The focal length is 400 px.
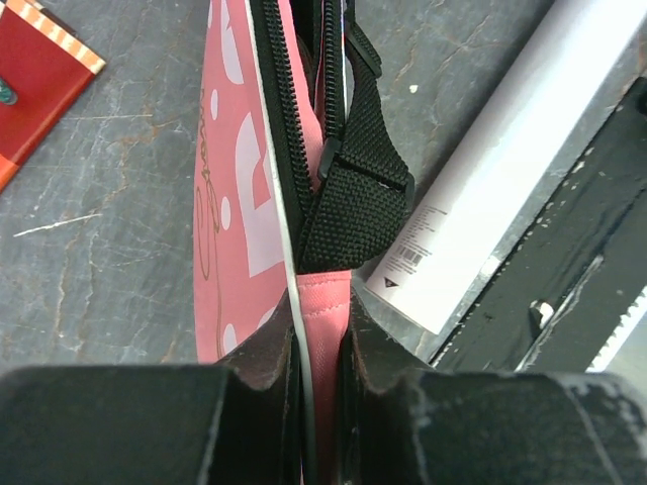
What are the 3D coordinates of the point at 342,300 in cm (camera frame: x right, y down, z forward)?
(0.3, 1.5, 10.2)

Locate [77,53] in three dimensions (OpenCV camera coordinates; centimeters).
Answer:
(-19.5, -14.7, 30.3)

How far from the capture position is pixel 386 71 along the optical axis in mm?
329

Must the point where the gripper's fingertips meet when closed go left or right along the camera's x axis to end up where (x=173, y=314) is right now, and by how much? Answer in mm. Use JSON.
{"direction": "left", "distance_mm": 125}

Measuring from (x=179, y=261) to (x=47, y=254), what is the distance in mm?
105

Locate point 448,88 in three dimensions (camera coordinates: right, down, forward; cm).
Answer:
(10.0, -13.1, 33.3)

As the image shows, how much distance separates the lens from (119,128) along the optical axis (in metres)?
0.315

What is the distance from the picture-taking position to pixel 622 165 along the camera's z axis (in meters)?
0.342

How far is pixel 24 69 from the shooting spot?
0.999 ft

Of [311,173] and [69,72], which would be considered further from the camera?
[69,72]

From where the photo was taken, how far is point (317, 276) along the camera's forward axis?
9.9 cm

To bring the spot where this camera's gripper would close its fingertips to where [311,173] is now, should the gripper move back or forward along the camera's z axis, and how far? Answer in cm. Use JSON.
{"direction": "back", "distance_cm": 4.3}

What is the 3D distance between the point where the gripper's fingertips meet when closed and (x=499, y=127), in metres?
0.212

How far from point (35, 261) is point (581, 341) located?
0.460 metres

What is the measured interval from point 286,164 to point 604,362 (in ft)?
1.210

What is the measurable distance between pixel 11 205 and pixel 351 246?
13.07 inches

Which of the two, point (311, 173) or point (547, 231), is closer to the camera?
point (311, 173)

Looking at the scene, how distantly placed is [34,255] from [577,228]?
452mm

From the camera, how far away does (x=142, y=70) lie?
0.315 m

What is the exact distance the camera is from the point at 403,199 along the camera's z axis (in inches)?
4.36

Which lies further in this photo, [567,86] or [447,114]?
[447,114]

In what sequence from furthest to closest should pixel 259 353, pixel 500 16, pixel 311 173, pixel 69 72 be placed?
1. pixel 500 16
2. pixel 69 72
3. pixel 311 173
4. pixel 259 353

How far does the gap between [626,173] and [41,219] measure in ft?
1.611

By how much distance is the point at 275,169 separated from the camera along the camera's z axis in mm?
104

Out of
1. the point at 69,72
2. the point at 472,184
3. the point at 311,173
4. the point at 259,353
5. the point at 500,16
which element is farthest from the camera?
the point at 500,16

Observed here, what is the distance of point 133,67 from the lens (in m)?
0.315

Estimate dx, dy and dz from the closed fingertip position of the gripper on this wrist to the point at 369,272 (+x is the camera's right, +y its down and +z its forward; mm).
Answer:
(35, 5, 182)
